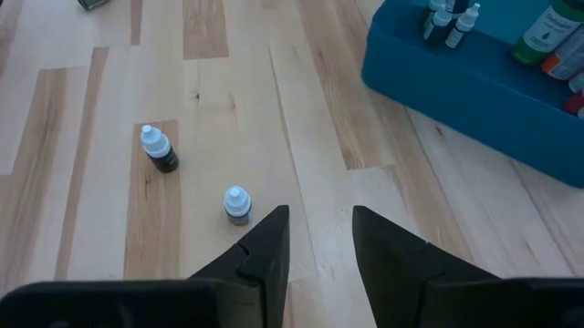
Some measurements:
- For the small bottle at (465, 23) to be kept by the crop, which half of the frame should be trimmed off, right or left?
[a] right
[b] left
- [b]
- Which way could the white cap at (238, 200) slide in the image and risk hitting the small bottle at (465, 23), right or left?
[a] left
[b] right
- [b]
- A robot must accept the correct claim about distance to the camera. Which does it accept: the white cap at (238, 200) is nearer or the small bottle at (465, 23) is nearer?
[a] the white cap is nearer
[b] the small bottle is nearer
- [a]
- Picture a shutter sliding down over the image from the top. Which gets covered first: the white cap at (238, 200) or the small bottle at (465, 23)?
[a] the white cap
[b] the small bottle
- [b]
